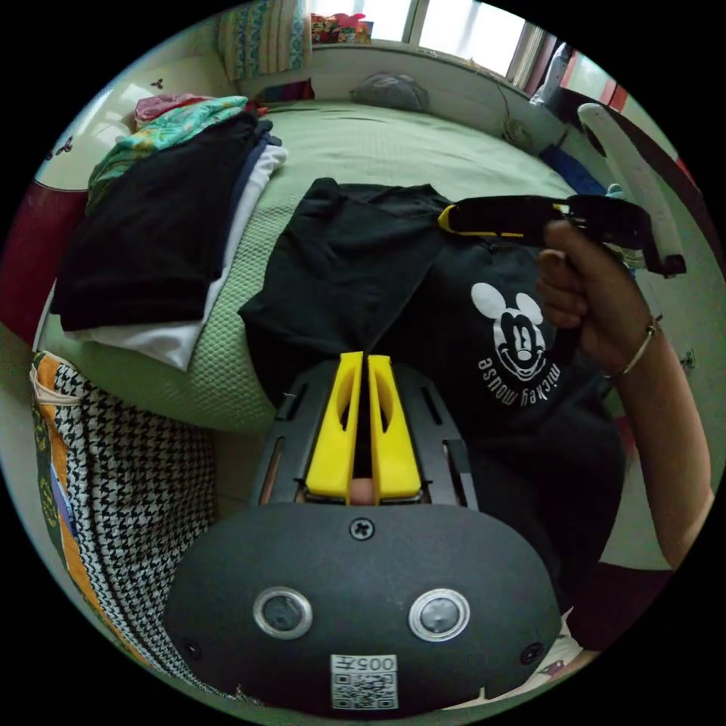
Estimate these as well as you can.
depth to pixel (246, 396): 20 centimeters
pixel (225, 313) z distance from camera: 20 centimeters
range to pixel (379, 304): 21 centimeters
range pixel (465, 322) to pixel (361, 268): 13 centimeters
lens-to-pixel (324, 286) distance: 21 centimeters
